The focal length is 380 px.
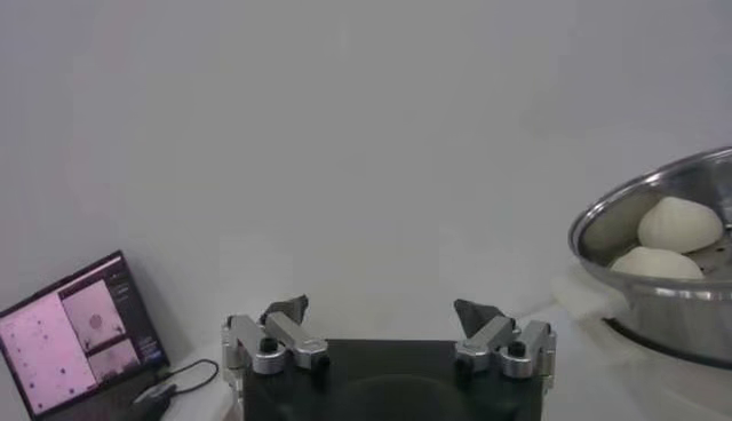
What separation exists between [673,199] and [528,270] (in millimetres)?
286

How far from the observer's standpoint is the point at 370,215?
70.0cm

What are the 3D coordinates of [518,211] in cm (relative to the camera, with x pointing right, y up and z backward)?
(26.9, 0.2, -67.1)

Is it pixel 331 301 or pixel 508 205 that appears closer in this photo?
pixel 508 205

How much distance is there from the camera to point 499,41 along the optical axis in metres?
0.627

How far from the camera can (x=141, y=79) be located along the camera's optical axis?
27.58 inches

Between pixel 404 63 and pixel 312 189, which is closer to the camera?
pixel 404 63

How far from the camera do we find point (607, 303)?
1.085 feet

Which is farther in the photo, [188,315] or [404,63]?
[188,315]

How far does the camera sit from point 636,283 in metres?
0.303

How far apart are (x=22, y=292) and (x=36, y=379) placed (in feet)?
0.610

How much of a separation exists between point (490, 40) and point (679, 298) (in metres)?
0.498

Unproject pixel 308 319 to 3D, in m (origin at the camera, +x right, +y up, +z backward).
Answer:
(-0.119, -0.214, -0.750)

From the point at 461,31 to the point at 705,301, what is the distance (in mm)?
525

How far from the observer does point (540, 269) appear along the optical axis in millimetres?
684

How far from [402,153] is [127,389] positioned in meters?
0.682

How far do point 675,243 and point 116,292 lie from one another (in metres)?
0.918

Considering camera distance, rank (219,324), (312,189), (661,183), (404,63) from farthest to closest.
(219,324), (312,189), (404,63), (661,183)

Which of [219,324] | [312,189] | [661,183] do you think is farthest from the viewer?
[219,324]

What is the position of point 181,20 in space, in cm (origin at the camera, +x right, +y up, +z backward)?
(-33.8, 34.8, -67.5)

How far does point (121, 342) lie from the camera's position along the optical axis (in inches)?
29.55

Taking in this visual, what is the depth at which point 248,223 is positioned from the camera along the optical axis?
0.727 meters

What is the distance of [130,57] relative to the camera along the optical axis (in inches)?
27.41
